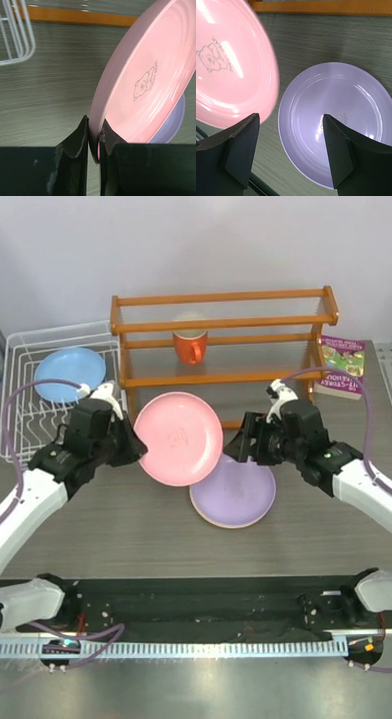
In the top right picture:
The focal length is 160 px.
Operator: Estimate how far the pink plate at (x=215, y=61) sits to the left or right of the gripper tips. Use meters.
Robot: 0.097 to the left
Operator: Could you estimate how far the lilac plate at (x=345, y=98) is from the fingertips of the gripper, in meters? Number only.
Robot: 0.136
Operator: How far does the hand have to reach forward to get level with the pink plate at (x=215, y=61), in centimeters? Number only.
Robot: 8.2
